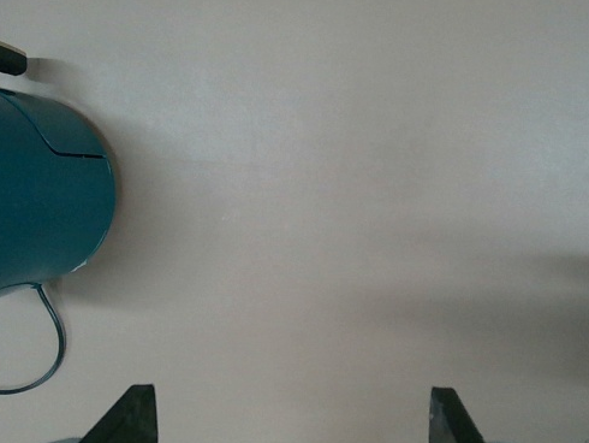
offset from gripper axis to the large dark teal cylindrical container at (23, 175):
left 258 millimeters; up 99 millimeters
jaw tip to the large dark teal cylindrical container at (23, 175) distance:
378 millimeters
